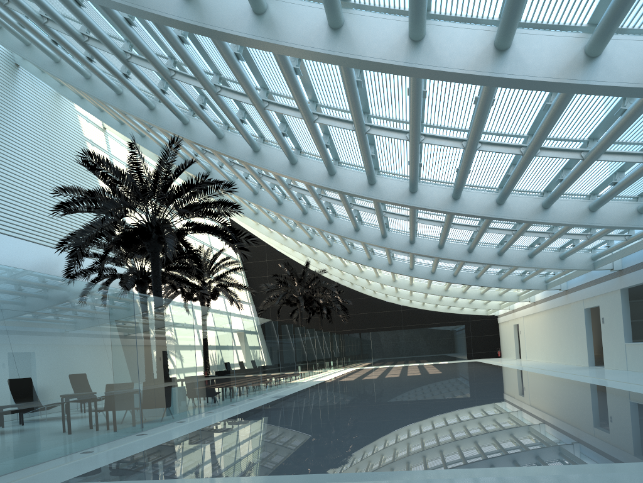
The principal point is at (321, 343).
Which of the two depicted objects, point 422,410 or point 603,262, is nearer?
point 422,410

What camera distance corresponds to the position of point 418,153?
389 inches

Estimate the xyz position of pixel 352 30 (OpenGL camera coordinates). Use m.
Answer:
(0.36, 3.63, -6.35)

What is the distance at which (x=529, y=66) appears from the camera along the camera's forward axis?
6.04 m

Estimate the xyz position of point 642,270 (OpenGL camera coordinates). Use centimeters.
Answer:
(925, 209, -1576)

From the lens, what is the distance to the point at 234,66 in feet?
27.4

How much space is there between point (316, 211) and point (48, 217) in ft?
32.2

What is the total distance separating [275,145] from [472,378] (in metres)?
11.4

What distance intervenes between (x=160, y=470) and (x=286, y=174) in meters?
8.34

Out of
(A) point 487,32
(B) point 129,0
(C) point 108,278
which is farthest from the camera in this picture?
(C) point 108,278

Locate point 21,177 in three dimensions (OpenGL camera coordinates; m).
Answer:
(-10.41, 5.77, -19.00)

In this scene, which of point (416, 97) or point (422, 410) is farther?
point (422, 410)

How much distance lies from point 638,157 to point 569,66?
3.77 m

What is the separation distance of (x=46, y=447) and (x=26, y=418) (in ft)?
1.89

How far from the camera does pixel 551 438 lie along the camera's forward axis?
22.5ft

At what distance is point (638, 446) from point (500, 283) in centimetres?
1855

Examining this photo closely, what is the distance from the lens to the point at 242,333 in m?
16.9

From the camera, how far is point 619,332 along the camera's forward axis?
58.8 feet

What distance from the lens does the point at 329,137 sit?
11.3 metres

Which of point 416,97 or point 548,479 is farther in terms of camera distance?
point 416,97

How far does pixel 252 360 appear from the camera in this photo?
17.7m

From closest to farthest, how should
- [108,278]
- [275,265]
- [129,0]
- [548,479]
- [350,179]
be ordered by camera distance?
[548,479] < [129,0] < [350,179] < [108,278] < [275,265]

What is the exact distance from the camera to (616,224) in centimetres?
1163
